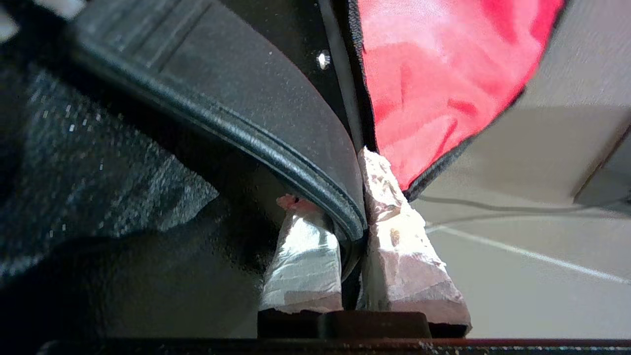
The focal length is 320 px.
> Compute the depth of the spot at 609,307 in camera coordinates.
52.2 cm
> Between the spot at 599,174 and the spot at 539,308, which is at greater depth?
the spot at 539,308
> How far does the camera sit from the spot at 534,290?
56.7 cm
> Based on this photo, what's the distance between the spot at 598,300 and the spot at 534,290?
8.8 cm
